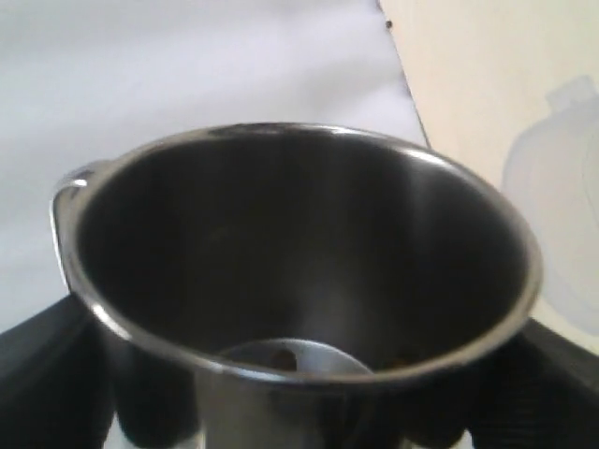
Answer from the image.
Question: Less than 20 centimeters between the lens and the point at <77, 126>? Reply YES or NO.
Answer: NO

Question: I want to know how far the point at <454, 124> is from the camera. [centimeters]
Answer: 45.1 centimeters

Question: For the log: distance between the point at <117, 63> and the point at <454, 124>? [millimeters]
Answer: 310 millimeters

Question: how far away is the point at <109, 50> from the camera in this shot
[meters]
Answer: 0.374 meters

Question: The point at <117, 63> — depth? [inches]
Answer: 14.8 inches

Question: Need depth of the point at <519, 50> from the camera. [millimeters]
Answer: 361 millimeters

